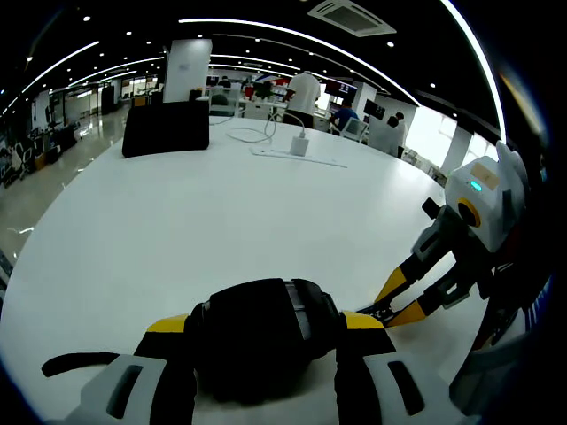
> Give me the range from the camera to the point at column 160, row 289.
Around 0.147 m.
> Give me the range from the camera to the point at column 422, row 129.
Around 3.903 m.
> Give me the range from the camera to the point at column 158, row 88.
Around 3.665 m.
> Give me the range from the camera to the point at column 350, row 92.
Around 2.912 m.
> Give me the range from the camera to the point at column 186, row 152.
Around 0.395 m.
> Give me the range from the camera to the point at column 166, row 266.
Around 0.167 m.
